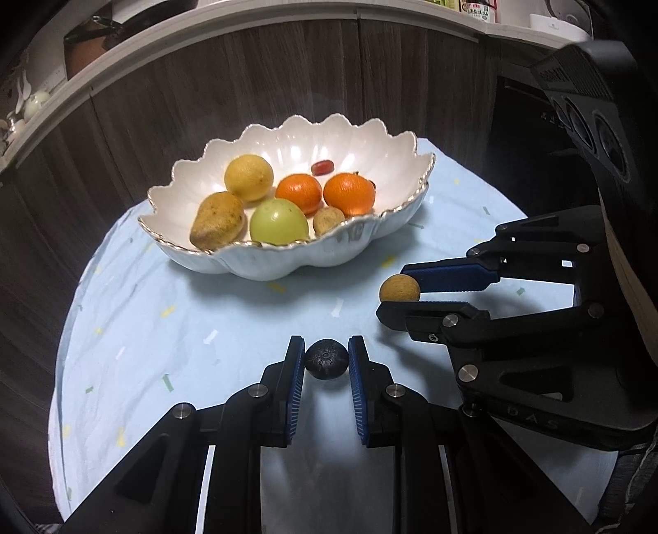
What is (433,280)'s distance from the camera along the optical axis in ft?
0.432

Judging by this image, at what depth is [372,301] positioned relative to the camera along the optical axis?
0.177m

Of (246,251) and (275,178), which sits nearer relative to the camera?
(246,251)

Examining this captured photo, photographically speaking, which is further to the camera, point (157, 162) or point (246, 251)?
point (157, 162)

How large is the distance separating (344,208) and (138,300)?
0.210 m

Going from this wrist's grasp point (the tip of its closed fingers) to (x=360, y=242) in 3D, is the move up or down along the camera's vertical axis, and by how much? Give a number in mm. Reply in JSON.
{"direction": "up", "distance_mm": 57}

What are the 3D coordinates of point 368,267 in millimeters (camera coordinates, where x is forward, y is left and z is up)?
(197, -34, 9)

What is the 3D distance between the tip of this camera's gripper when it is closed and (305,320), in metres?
0.044

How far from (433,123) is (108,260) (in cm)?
74.7

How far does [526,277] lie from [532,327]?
52mm

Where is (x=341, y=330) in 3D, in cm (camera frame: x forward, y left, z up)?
(16.4, -1.1, -3.3)

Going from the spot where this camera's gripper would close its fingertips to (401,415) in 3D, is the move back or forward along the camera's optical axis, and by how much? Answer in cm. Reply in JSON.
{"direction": "back", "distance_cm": 6.3}

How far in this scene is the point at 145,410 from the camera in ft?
0.410

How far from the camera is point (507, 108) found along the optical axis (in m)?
0.418

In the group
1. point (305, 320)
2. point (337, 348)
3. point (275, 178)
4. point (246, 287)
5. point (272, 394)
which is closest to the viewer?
point (272, 394)

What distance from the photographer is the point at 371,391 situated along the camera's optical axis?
0.081m

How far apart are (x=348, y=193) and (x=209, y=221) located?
122 mm

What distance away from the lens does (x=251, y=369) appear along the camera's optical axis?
0.491 feet

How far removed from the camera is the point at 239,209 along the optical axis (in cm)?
22.0

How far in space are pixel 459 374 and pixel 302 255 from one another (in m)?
0.104

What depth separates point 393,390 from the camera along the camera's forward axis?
0.078 metres

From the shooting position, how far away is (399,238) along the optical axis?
8.47 inches

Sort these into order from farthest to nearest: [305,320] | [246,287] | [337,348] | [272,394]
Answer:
[246,287], [305,320], [337,348], [272,394]

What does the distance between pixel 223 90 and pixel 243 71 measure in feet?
0.182

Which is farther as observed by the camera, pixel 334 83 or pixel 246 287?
pixel 334 83

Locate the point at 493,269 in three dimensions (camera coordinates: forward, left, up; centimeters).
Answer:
(10.5, -8.3, 0.5)

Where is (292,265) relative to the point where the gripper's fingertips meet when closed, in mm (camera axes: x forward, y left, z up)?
(23, 20, 43)
